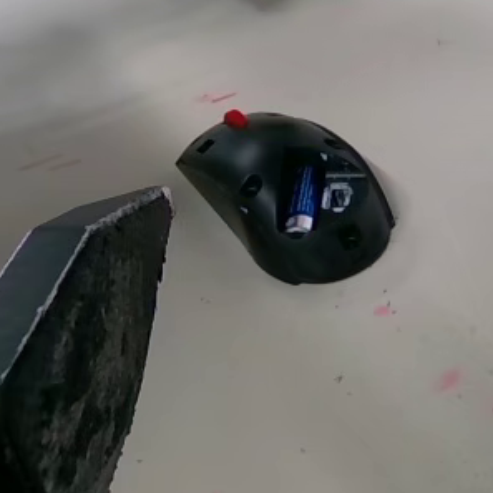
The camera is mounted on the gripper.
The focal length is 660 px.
Could a parallel gripper set to 30 millimeters close around the smooth black curved mouse cover at (243, 166)? True or false?
False.

What distance is the smooth black curved mouse cover at (243, 166) from the camera at?
265 millimeters.

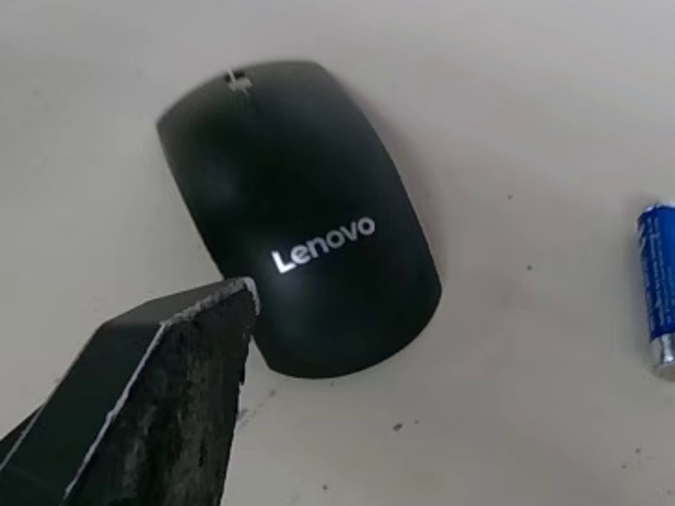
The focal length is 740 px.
What distance is the battery from the camera at?
189 millimeters.

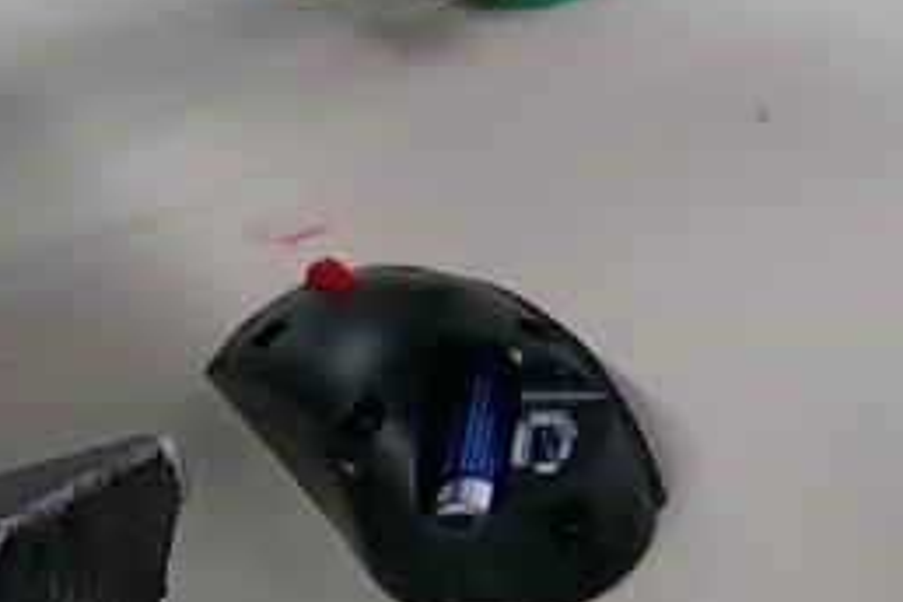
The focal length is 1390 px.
What distance is the small shiny blue battery from the camera at?
256 millimeters.

